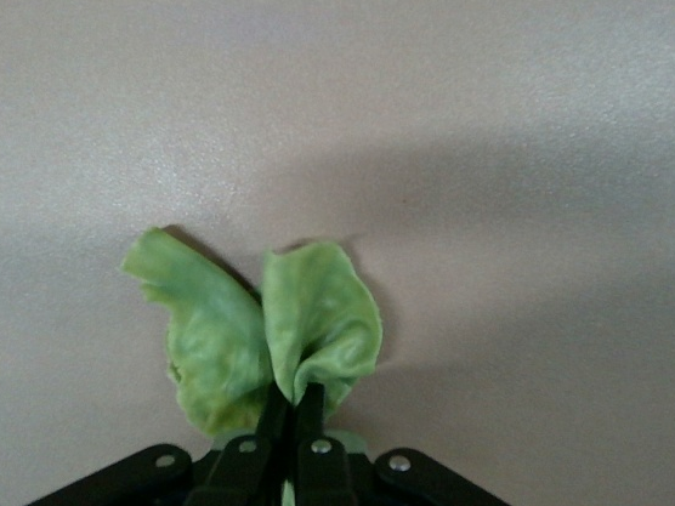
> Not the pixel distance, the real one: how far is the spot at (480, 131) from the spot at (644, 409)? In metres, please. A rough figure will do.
My estimate is 0.11 m.
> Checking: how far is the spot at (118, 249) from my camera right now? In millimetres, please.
It's about 152 mm away.
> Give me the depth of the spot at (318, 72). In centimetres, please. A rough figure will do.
I'd estimate 14 cm.
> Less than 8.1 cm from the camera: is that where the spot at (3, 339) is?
no
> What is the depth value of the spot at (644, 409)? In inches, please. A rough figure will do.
Roughly 6 in.
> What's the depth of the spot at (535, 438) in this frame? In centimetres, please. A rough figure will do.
Roughly 16 cm.
